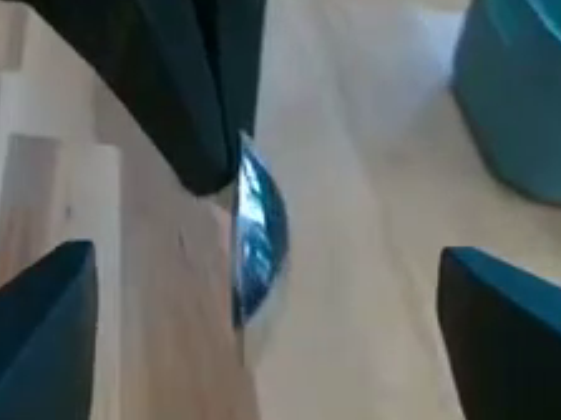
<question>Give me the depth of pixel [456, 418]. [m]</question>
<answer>Approximately 0.284 m</answer>
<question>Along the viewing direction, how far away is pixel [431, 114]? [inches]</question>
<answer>Approximately 16.4 in</answer>
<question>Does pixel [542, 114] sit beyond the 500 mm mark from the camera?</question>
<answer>No</answer>
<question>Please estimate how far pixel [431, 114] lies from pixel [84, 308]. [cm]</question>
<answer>Approximately 34.4 cm</answer>
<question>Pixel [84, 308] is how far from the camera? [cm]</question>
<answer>Approximately 9.1 cm</answer>
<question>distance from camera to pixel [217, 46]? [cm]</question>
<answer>Approximately 16.0 cm</answer>
